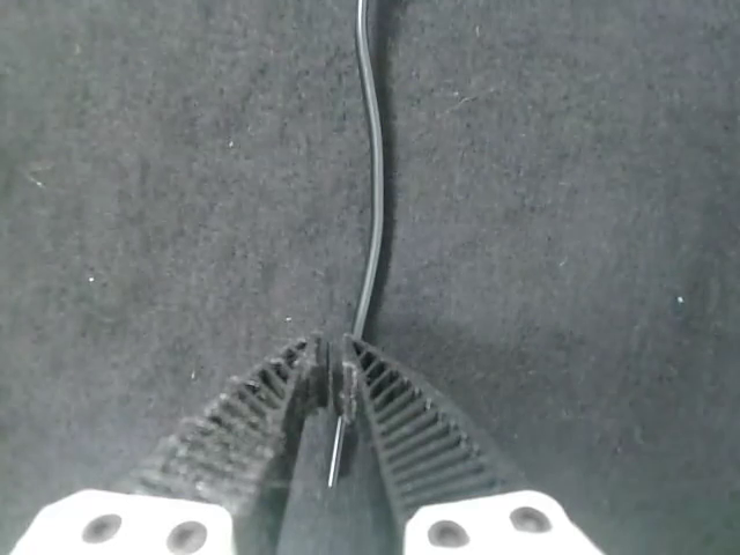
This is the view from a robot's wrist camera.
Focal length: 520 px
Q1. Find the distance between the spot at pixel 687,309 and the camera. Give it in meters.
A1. 0.132 meters.

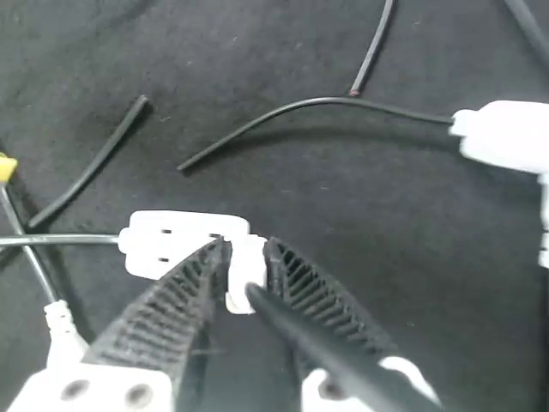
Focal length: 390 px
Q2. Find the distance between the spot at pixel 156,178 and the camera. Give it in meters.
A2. 0.185 meters.

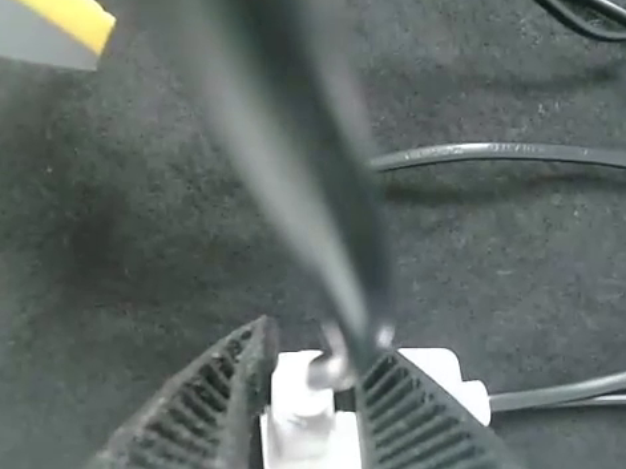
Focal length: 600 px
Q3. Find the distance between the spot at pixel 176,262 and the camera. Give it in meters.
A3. 0.165 meters.

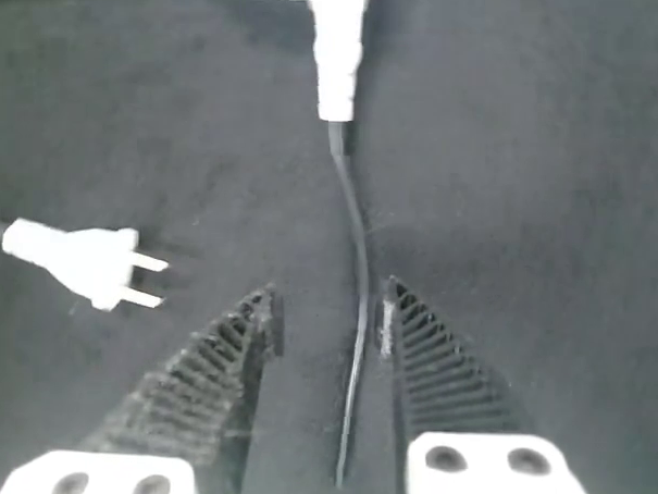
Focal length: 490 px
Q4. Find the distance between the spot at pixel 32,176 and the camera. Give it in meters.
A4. 0.158 meters.

